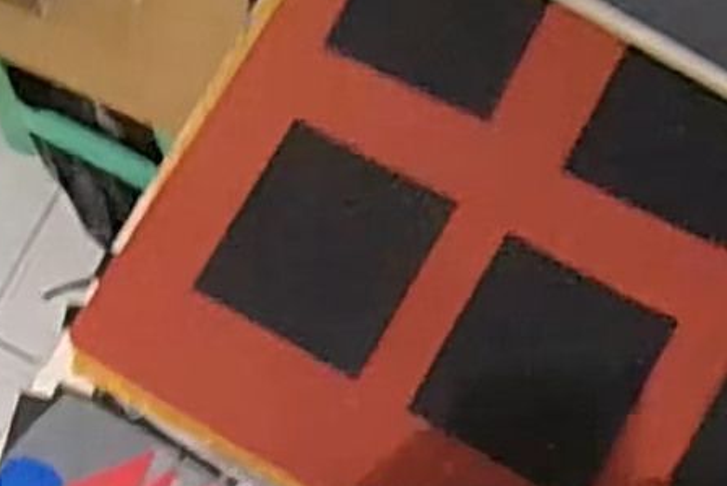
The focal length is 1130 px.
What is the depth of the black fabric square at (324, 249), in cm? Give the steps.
Endpoints: (372, 159), (272, 336)
True size ≈ 9.7 cm
Apparent size = sqrt((372 - 272)^2 + (336 - 159)^2) = 203 px
Depth = focal length * true size / apparent size = 1130 * 9.7 / 203 = 54.0 cm
